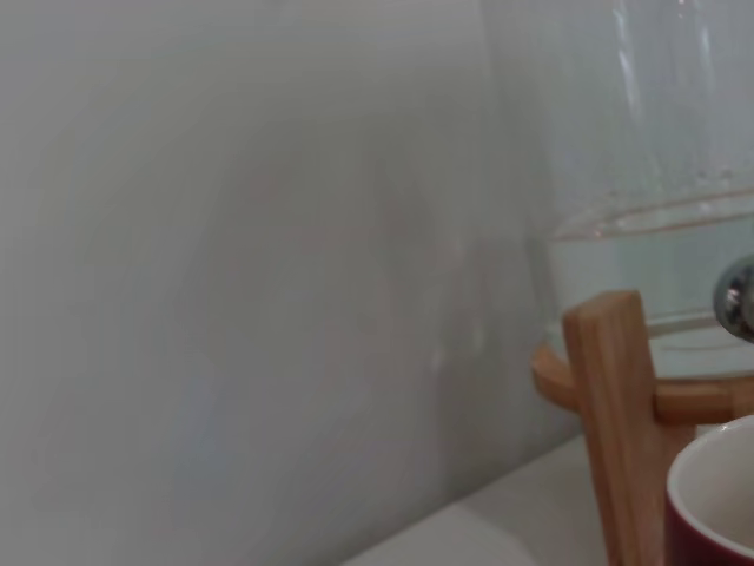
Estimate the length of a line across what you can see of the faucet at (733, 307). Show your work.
Actual size ≈ 2.6 cm
Opposite edges: (733, 264), (733, 335)
Size in the image = 335 − 264 = 71 px
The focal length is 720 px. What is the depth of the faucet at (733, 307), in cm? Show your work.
Depth = focal length × actual size ÷ size in the image = 720 × 2.6 ÷ 71 = 26.4 cm
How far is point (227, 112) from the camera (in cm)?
36.8
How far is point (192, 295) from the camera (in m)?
0.364
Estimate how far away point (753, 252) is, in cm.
25.5
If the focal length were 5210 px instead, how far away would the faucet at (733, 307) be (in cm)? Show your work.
Depth = focal length × actual size ÷ size in the image = 5210 × 2.6 ÷ 71 = 190.8 cm
